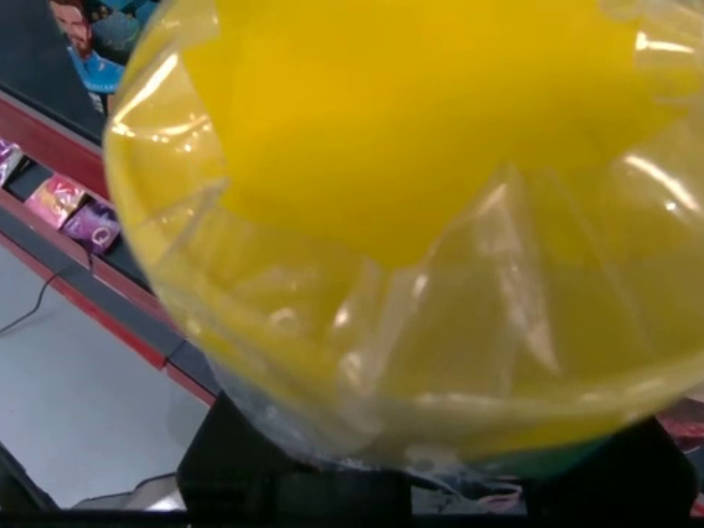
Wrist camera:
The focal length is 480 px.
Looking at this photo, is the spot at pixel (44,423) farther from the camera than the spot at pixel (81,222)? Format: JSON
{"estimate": true}
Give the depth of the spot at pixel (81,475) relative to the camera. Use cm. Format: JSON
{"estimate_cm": 115}
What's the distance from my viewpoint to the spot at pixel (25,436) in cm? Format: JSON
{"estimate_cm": 122}
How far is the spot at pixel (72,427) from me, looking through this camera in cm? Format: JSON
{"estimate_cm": 121}
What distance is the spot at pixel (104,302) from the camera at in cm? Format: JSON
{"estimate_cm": 126}
